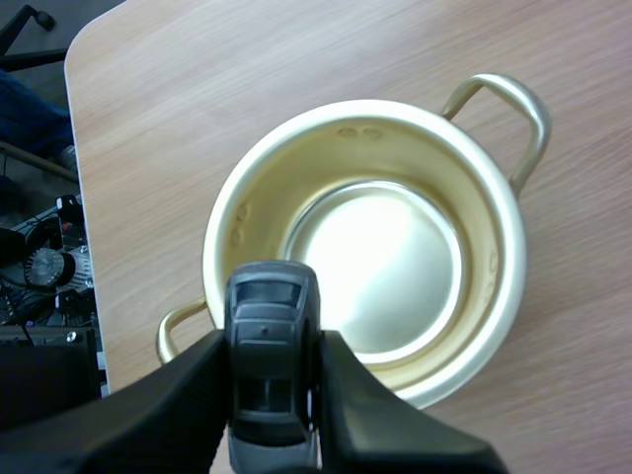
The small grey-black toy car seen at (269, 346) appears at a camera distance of 0.102 m.
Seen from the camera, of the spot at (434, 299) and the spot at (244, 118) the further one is the spot at (244, 118).
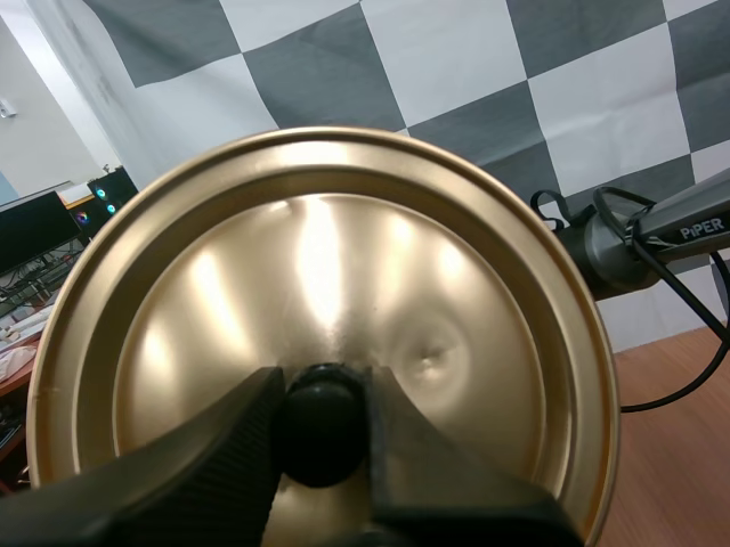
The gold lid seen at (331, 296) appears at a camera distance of 0.146 m.
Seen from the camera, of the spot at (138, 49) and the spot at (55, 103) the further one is the spot at (55, 103).
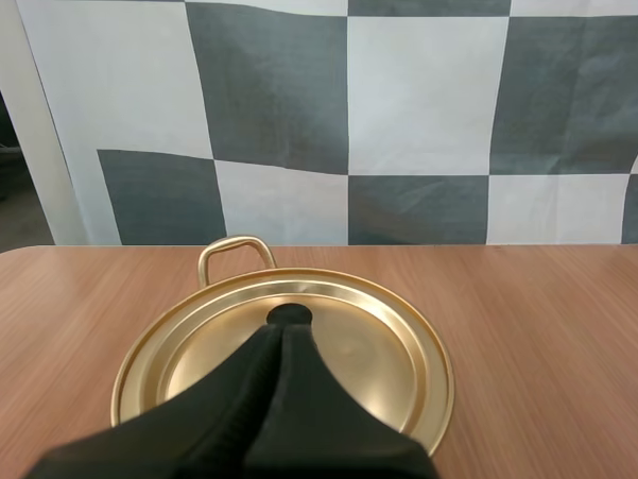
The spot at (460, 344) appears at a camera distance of 0.325 m.
